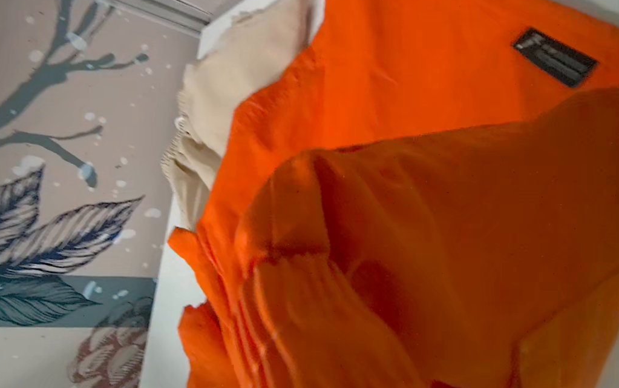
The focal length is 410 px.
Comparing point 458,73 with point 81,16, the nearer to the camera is point 458,73.
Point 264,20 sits 15.8 inches from the camera.
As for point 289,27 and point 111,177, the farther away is point 111,177.
